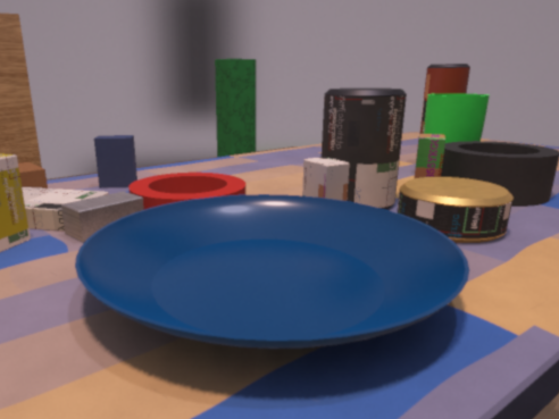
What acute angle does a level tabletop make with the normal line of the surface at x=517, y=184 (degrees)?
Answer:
0
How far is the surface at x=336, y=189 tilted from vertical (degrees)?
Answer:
0
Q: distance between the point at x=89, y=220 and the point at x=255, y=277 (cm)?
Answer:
15.1
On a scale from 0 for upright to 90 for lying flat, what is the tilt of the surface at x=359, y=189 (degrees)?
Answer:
0
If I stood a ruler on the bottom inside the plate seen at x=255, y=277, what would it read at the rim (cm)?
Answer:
2.5
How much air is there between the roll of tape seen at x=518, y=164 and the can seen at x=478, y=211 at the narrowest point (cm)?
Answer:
5.2
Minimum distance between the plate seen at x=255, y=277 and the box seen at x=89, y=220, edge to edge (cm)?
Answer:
4.0
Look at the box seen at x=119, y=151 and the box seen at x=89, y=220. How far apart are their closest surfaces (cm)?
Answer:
12.3
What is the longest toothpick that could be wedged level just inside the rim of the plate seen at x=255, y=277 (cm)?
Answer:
21.9
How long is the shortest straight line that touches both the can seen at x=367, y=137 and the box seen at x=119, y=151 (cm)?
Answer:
21.3
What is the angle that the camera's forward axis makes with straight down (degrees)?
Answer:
74
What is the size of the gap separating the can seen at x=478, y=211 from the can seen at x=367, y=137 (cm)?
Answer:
1.9
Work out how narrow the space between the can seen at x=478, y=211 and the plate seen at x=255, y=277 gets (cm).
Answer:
3.8
